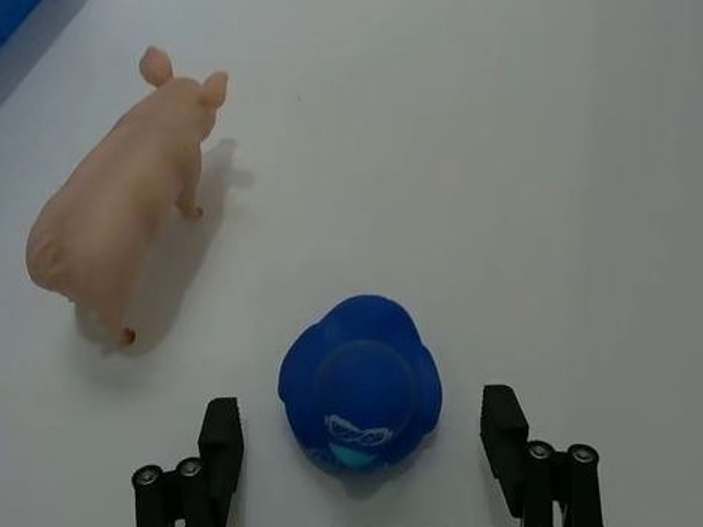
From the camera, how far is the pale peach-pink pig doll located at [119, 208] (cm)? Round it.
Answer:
approximately 16 cm
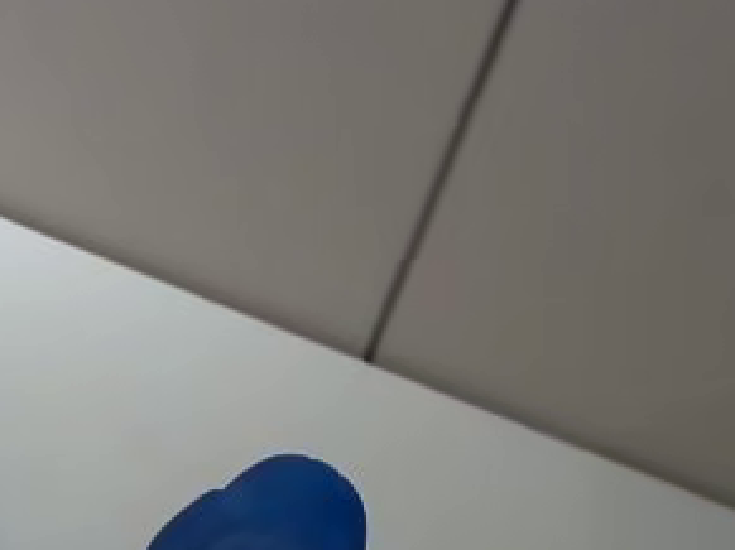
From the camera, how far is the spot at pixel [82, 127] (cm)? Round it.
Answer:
approximately 56 cm
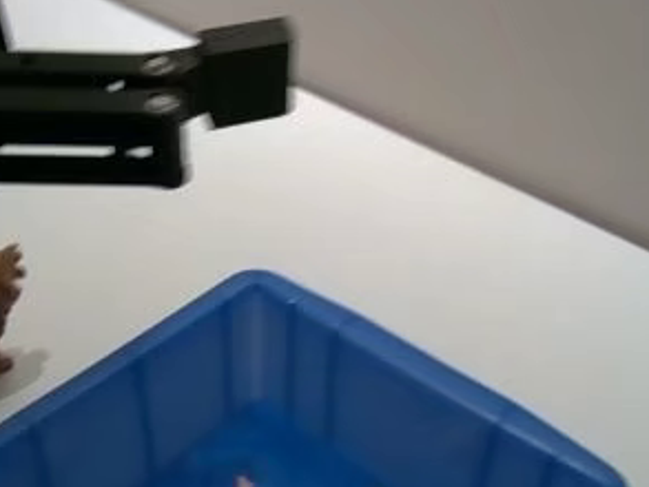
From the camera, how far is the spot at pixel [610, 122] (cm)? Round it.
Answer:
approximately 53 cm
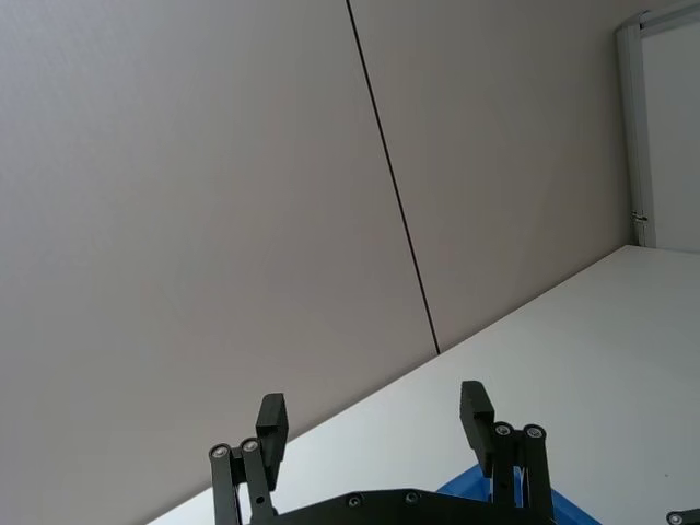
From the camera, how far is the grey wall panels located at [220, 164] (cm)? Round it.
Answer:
approximately 46 cm
